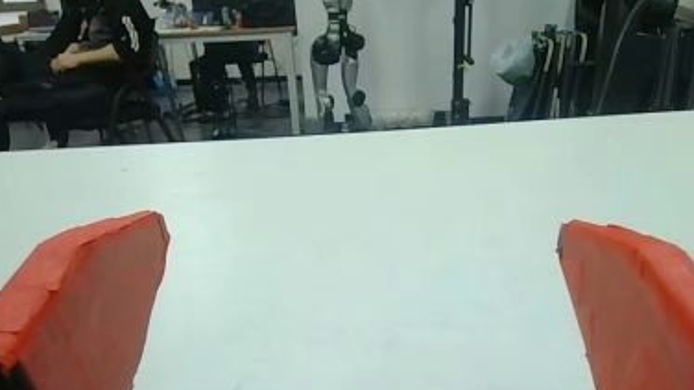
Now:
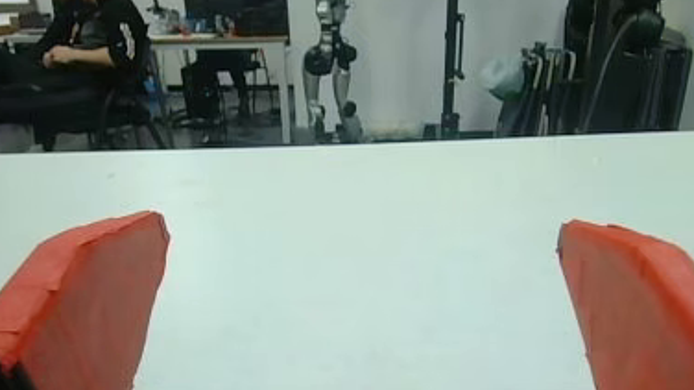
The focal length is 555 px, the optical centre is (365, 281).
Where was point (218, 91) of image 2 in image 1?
[227, 84]
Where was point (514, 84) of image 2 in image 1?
[524, 68]
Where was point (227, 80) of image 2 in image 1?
[236, 72]
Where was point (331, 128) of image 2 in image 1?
[340, 118]
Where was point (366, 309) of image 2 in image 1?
[379, 296]
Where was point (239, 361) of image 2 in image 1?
[254, 350]
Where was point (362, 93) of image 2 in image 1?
[371, 81]
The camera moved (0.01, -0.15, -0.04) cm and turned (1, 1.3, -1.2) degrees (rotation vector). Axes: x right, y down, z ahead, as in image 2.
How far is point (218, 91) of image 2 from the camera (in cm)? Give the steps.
Match in image 1: (227, 84)
Lens distortion: small
Corrected for the turn = (227, 84) rotated by (-1, -1.3, 1.2) degrees = (219, 91)
Shift in x = 219 - 218 = 1 px, too small to triangulate
Depth ≈ 349.9 cm
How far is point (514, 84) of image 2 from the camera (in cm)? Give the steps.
Match in image 1: (524, 68)
Lens distortion: small
Corrected for the turn = (524, 68) rotated by (-1, -1.3, 1.2) degrees = (514, 84)
Shift in x = 514 - 514 = 0 px, too small to triangulate
Depth ≈ 207.9 cm
